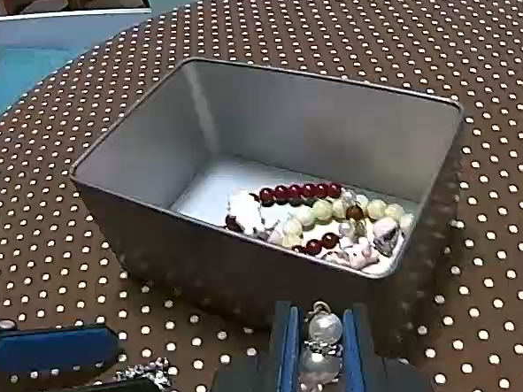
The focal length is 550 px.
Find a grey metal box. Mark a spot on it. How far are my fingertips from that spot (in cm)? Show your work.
Where the fingertips would meet: at (321, 334), depth ≈ 12.9 cm
Grey metal box: at (217, 128), depth ≈ 29.6 cm
Ahead = object depth - fingertip depth = 29.6 - 12.9 = 16.7 cm
Right of the fingertips ≈ -5.6 cm
Down from the fingertips ≈ -6.7 cm
Total distance = √(ahead² + right² + down²) = √(16.7² + (-5.6)² + (-6.7)²) = 18.8 cm
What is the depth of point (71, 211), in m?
0.30
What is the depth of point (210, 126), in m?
0.30
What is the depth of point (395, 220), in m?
0.25
